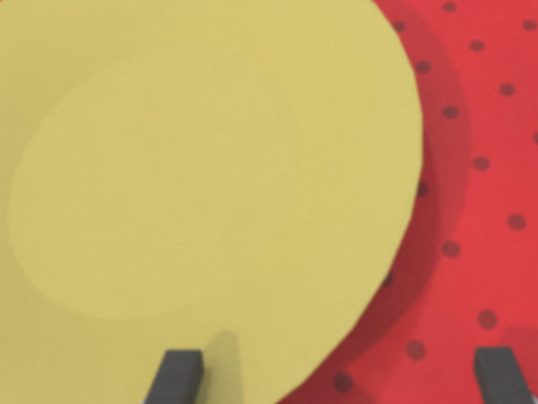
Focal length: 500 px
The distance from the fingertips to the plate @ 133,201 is 8 centimetres.
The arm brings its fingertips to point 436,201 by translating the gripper 3 centimetres right, 2 centimetres up and 4 centimetres forward.
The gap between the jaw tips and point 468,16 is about 12 centimetres.
